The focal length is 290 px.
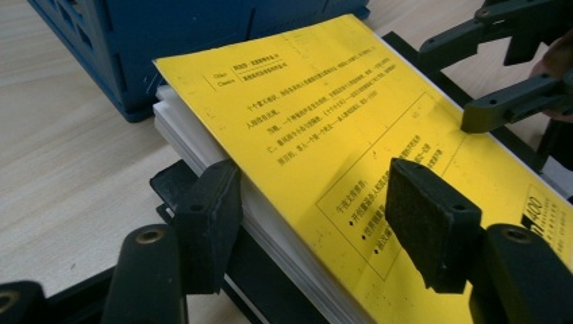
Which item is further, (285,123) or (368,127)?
(368,127)

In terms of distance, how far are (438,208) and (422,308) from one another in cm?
3.9

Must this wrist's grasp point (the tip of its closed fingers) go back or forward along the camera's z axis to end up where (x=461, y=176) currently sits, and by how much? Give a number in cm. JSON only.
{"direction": "forward", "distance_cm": 2.6}

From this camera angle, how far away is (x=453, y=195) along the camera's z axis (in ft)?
0.236

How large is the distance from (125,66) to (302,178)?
103 mm

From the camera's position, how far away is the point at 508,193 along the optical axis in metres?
0.151

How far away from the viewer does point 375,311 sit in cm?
8.5

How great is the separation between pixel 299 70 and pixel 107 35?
0.081 m

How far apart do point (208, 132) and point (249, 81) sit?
27 millimetres

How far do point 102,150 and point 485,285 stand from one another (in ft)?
0.556

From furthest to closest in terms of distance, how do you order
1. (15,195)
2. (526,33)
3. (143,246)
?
(526,33)
(15,195)
(143,246)

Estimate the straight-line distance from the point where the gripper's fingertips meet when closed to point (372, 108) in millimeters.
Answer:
59

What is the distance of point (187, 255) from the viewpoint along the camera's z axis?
6.8 centimetres

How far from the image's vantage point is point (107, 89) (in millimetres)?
163

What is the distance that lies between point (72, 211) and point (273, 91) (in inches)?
4.30

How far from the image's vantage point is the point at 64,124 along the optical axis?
0.502 ft

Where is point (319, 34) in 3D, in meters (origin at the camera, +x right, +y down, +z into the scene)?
(0.018, -0.072, 0.165)

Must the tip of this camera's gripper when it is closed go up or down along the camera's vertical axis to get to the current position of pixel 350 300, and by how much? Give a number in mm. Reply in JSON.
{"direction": "down", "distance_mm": 35}

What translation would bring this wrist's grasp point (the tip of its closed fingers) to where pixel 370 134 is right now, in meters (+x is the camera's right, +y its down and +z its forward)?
(0.030, -0.020, 0.024)

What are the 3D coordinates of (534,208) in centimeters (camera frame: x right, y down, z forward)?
(12.9, 2.4, 15.2)

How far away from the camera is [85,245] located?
0.430 ft

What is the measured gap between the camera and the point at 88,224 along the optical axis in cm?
13.5

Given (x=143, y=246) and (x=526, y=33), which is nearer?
(x=143, y=246)

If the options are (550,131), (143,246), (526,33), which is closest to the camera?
(143,246)

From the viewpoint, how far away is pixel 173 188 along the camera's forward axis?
0.115 m

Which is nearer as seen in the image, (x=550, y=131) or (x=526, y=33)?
(x=526, y=33)

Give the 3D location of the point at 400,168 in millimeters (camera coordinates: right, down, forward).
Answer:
(34, 2, 88)
